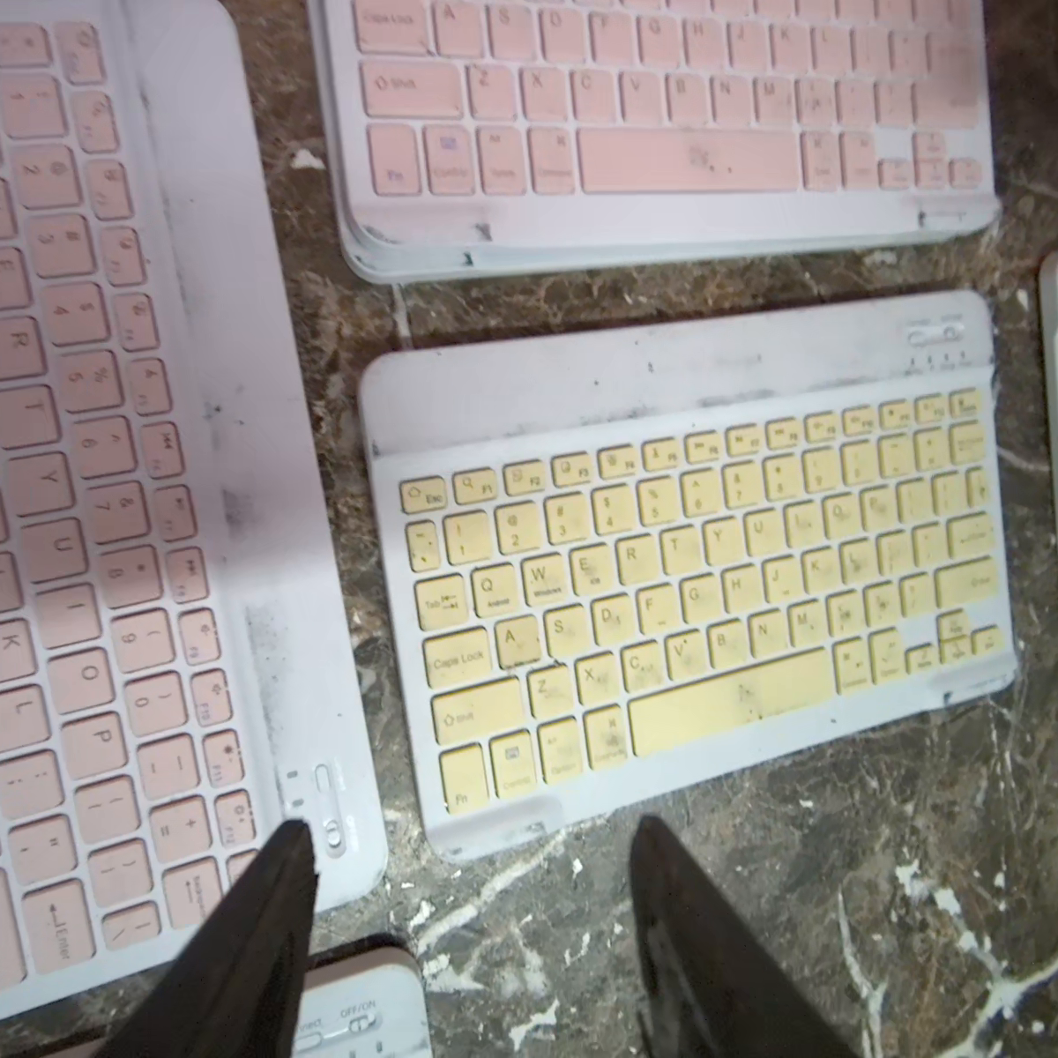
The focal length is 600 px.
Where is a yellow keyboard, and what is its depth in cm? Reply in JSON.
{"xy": [654, 589], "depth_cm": 20.7}
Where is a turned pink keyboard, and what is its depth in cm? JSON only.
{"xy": [590, 90], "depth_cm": 18.4}
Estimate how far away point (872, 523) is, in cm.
23.0
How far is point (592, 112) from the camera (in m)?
0.184
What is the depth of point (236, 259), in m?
0.166
